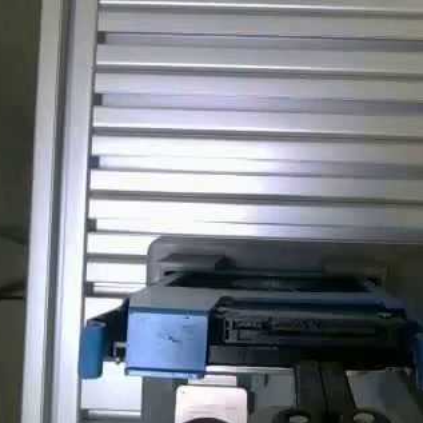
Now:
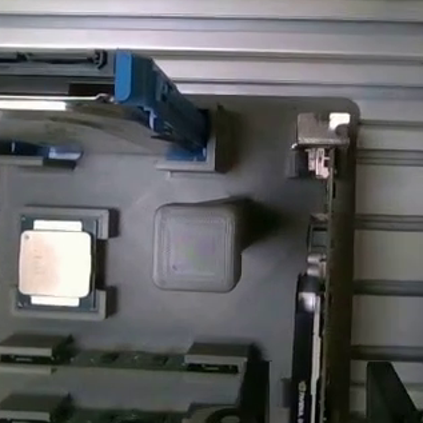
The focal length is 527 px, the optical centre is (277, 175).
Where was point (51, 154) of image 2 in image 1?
hidden
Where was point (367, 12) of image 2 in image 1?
out of view
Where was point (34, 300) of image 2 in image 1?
out of view
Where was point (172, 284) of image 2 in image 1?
out of view
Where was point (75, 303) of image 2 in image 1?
out of view
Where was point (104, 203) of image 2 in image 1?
hidden
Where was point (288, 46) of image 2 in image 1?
out of view
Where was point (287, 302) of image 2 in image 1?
out of view
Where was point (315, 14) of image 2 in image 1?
out of view
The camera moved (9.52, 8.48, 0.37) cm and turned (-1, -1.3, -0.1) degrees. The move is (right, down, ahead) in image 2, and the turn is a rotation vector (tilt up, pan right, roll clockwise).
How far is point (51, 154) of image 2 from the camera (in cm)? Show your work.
In image 1: hidden, so can't triangulate
Estimated depth ≈ 30.7 cm
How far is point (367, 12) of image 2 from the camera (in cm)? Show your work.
In image 1: out of view, so can't triangulate
Estimated depth ≈ 31.9 cm
